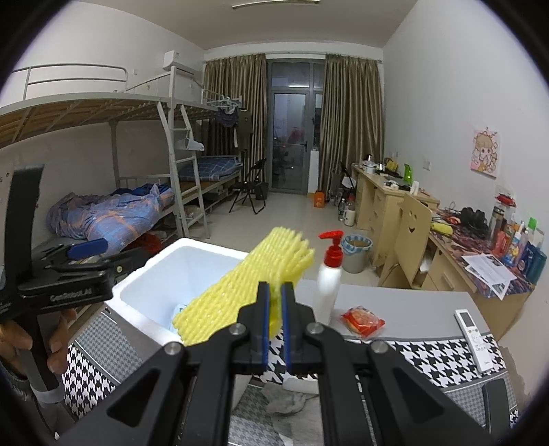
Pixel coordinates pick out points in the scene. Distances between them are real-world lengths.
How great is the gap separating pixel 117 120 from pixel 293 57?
3009mm

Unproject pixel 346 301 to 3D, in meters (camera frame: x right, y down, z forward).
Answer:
(0.156, 0.148, 0.426)

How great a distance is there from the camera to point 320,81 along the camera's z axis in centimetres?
295.6

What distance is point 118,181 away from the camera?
6.433ft

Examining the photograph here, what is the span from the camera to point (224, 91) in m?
3.176

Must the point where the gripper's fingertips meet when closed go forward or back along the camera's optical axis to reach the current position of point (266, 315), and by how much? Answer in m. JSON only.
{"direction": "back", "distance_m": 0.039}

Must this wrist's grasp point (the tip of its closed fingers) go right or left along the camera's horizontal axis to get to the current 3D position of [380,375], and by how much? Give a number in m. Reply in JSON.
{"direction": "right", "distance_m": 0.032}

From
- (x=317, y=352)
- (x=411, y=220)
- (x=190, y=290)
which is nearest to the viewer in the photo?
(x=317, y=352)

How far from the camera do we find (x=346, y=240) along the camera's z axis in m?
1.715

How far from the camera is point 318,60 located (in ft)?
8.902

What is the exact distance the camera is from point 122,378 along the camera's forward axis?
8.30 inches

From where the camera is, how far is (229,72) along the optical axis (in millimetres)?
2994

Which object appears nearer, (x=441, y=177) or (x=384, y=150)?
(x=441, y=177)

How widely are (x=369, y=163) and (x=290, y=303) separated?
3032 mm

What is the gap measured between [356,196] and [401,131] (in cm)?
116.7

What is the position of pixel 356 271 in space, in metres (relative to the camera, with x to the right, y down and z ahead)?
(0.718, 0.336, 1.736)

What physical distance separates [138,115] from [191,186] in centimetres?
113.7

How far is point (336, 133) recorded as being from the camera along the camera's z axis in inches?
124.39

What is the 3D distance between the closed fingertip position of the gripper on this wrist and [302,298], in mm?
328

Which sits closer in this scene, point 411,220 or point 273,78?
point 411,220

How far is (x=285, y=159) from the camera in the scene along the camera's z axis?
3.709 m

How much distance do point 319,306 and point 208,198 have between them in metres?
3.074

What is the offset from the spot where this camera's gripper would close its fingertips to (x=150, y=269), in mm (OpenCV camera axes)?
(-173, 13, 121)

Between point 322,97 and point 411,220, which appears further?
point 322,97

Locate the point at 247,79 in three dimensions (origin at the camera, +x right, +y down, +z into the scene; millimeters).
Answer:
(-497, -2760, 2993)

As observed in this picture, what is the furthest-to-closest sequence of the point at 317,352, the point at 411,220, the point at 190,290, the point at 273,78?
the point at 273,78 > the point at 411,220 > the point at 190,290 > the point at 317,352

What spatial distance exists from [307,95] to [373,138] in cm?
138.5
